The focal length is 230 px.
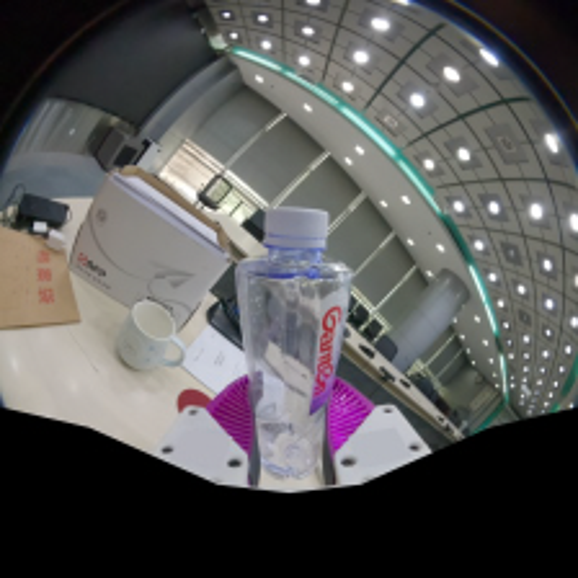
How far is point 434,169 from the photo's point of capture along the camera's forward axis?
6.936ft

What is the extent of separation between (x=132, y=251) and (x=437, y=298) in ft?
16.533

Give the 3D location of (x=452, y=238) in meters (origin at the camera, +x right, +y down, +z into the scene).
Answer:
(2.719, -0.822, 2.974)

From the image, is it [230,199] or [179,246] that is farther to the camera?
[230,199]

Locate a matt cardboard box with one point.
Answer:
(32, 274)

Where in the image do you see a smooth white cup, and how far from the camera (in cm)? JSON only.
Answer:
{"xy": [156, 328], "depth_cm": 34.1}

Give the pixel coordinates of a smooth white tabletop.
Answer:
(65,370)

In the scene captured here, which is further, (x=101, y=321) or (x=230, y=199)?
(x=230, y=199)

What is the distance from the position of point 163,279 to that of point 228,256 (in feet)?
0.448

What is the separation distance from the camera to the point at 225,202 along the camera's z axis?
4515 millimetres

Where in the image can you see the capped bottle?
[292, 336]

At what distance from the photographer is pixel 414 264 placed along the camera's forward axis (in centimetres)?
590.6

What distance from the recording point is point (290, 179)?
458.6 centimetres

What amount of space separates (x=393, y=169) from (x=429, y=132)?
1361mm

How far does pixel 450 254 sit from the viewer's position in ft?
11.434

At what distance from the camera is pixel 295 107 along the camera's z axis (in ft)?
10.852

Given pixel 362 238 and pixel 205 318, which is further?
pixel 362 238

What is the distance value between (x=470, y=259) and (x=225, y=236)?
409.7cm

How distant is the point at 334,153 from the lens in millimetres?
4240

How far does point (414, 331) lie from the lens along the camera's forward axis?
4100 mm

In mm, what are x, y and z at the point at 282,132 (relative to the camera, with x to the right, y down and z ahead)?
(-174, -3432, 4132)
